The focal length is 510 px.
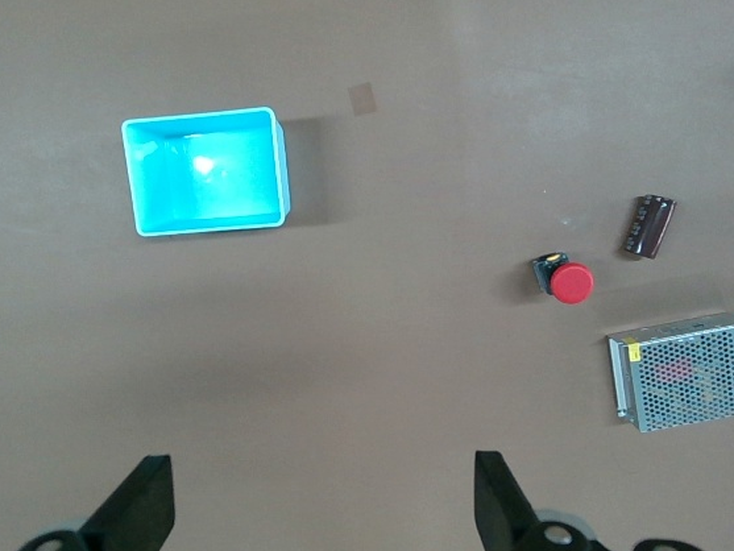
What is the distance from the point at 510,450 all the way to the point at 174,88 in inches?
21.13

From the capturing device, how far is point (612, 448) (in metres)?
0.576

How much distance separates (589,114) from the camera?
0.515m

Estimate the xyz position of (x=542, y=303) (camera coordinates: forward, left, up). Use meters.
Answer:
(0.550, -0.188, -0.030)

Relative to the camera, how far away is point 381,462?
1.930 ft

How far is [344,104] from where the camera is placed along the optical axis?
1.712ft

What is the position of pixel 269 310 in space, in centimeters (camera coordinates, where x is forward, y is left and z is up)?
(56.2, 10.7, -3.8)

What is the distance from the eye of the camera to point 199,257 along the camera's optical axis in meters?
0.554

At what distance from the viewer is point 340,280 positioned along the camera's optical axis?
553mm

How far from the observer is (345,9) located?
0.505 meters

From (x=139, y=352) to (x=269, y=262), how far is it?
185 mm

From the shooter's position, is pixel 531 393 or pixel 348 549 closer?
pixel 531 393

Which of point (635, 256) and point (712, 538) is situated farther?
point (712, 538)

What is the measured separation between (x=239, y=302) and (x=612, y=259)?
0.402 metres

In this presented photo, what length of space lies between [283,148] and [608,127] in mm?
329

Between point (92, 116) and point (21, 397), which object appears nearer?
point (92, 116)

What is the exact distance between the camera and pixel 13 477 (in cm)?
60.9

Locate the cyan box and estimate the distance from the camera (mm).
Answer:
(206, 170), 538 mm
